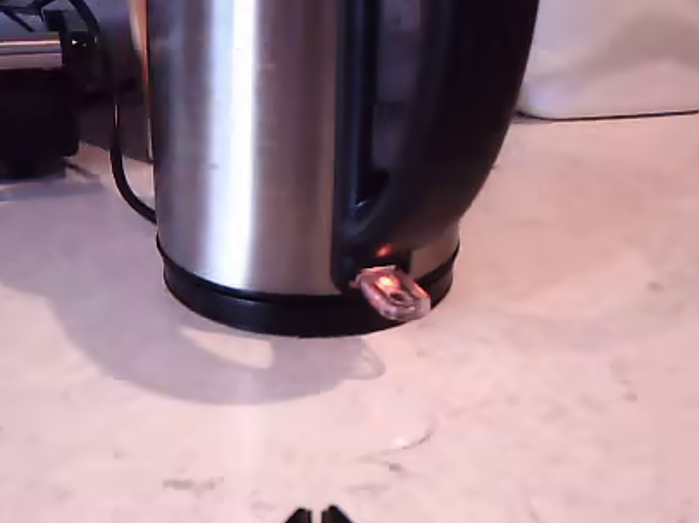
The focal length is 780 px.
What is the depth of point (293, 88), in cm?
28.5
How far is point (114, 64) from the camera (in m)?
0.561
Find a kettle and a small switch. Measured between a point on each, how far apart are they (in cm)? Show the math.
Kettle: at (243, 110), depth ~ 29.4 cm
Small switch: at (393, 295), depth ~ 31.6 cm
Offset in the image plane ~ 9.0 cm
Depth offset = 31.6 - 29.4 = 2.2 cm
Total distance = sqrt(offset in the image plane**2 + depth offset**2) = sqrt(9.0**2 + 2.2**2) = 9.3 cm
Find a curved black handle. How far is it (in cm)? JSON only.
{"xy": [460, 97], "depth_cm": 22.6}
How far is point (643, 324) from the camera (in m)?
0.357
